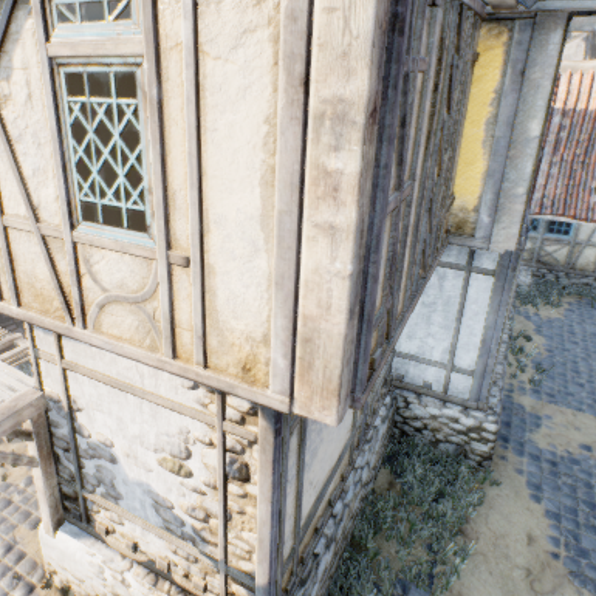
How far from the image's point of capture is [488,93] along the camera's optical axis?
6499mm

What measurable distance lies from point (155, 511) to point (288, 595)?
166cm

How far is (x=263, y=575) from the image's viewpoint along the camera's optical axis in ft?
16.0

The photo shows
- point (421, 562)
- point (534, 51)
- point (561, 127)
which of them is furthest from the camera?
point (561, 127)

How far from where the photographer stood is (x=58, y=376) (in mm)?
5175

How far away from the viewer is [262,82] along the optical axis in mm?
2860

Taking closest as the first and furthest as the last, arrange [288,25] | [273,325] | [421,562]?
[288,25]
[273,325]
[421,562]

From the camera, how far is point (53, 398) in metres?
5.37

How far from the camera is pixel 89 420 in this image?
5227 mm

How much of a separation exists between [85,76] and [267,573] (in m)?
4.62

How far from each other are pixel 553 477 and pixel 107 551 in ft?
23.7

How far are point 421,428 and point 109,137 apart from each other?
763 centimetres

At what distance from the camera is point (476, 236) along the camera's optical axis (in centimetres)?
721

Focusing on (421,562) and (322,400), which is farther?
(421,562)

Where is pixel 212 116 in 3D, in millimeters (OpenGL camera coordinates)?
(-559, 1166, -3066)

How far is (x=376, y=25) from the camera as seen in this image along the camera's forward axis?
8.33ft

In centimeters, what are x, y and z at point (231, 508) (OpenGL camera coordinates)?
(-66, -198, -477)

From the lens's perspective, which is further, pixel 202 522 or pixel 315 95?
pixel 202 522

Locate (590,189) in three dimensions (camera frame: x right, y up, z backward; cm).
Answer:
(616, 237, -1141)

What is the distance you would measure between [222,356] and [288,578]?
3090 millimetres

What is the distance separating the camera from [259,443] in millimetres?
4235

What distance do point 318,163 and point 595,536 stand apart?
786 cm

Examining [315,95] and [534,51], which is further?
[534,51]
